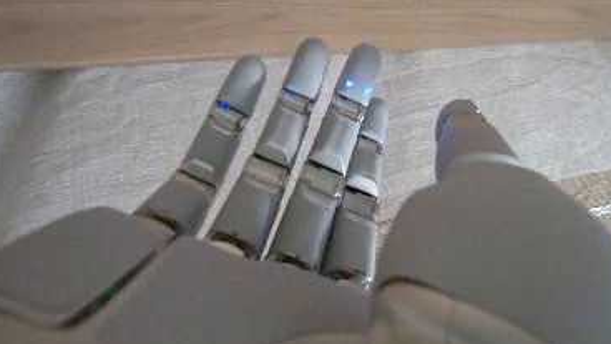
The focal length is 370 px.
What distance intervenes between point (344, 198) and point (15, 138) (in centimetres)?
50.4

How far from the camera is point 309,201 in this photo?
0.113 m

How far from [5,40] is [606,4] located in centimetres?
77.0

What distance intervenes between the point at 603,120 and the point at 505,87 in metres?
0.176

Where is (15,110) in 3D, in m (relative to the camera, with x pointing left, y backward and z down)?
(0.354, -0.495, -0.070)

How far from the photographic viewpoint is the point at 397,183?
494 mm

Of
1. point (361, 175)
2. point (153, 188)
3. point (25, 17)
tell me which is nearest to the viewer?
point (361, 175)

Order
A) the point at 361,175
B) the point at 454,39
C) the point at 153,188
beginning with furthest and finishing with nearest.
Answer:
the point at 454,39 > the point at 153,188 > the point at 361,175

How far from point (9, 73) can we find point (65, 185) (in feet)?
0.503

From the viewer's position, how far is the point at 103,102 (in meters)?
0.475

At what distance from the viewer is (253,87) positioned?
0.132 meters

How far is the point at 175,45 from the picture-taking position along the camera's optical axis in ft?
1.515

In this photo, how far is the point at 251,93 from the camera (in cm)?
13.2

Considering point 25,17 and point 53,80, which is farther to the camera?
point 53,80

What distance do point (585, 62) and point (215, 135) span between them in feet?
2.322

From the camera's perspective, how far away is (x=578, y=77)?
577 millimetres

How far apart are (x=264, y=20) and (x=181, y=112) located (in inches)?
5.92

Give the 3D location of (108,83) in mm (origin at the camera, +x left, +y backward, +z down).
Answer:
(238, -481, -100)

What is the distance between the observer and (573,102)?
0.563m

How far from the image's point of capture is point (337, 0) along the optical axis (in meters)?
0.423

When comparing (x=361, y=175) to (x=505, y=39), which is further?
(x=505, y=39)

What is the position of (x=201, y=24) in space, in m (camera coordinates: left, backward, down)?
(0.114, -0.429, -0.153)

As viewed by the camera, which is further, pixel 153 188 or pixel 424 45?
pixel 424 45
